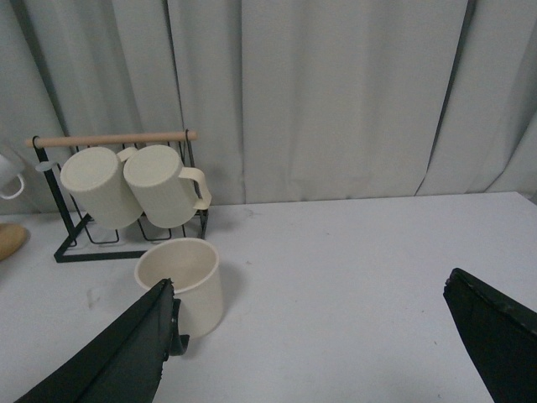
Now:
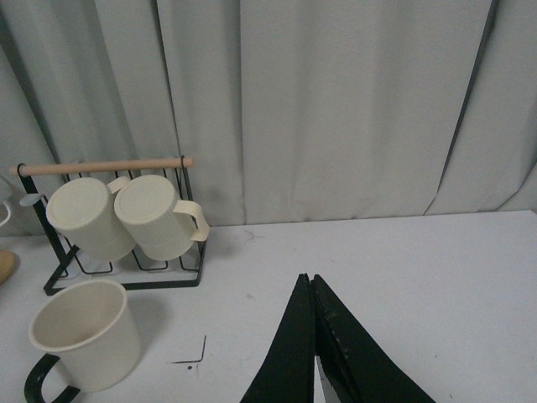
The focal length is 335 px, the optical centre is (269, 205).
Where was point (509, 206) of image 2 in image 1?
[496, 188]
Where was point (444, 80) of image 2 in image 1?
[429, 61]
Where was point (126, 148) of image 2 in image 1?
[133, 125]
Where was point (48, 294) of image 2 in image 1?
[58, 261]
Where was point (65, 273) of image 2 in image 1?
[74, 243]
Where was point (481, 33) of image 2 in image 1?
[462, 16]
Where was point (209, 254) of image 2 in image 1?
[210, 228]
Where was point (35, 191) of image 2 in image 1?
[48, 160]
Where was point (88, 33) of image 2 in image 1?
[101, 14]
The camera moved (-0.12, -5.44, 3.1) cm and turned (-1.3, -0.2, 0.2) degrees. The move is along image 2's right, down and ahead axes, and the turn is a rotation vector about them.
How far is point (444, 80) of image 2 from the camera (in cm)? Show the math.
In image 1: (429, 61)
Lens distortion: small
With the camera's turn undone = (429, 61) rotated by (1.3, 0.2, -0.2) degrees = (432, 51)
Disparity in y = 51 − 80 = -29 px
Pixels from centre = 51 − 205 = -154 px
Depth = (focal length × move down − pixels from centre × move ahead) / disparity = (335 × (-5.44) − (-154) × 3.1) / (-29) = (-1822.4 − (-477.4)) / (-29) = -1345 / (-29) = 46.4 cm
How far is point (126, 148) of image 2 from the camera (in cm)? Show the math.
In image 1: (133, 125)
Lens distortion: small
With the camera's turn undone = (133, 125) rotated by (1.3, 0.2, -0.2) degrees = (133, 118)
Disparity in y = 118 − 148 = -30 px
Pixels from centre = 118 − 205 = -87 px
Depth = (focal length × move down − pixels from centre × move ahead) / disparity = (335 × (-5.44) − (-87) × 3.1) / (-30) = (-1822.4 − (-269.7)) / (-30) = -1552.7 / (-30) = 51.8 cm
